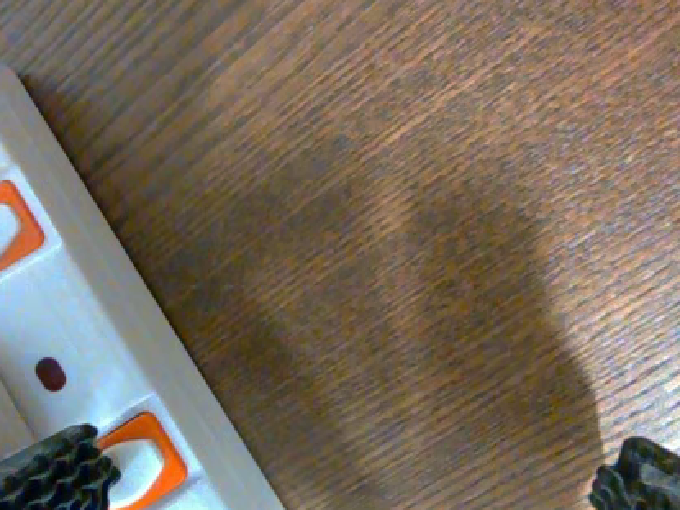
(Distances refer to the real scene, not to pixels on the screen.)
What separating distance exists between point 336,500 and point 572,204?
8.0 centimetres

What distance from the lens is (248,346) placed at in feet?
0.393

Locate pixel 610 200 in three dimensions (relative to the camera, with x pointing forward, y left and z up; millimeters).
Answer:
(98, -51, 10)

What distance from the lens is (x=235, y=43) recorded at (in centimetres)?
11.7

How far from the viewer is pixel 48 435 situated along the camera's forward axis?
10.1cm

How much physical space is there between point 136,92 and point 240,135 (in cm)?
2.7

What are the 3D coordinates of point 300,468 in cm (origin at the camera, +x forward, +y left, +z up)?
(11.8, 0.9, -4.8)

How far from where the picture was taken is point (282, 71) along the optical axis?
0.377ft

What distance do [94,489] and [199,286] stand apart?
0.046m

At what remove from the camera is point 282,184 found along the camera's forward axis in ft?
0.382

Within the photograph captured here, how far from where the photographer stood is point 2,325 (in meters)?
0.104

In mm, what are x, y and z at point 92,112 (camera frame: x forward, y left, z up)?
(127, 58, 33)

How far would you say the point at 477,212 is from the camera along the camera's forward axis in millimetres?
105

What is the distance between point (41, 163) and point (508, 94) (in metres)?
0.099

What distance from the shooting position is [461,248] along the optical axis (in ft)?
0.349

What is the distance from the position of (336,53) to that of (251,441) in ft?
0.286

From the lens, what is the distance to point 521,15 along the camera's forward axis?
10.1cm
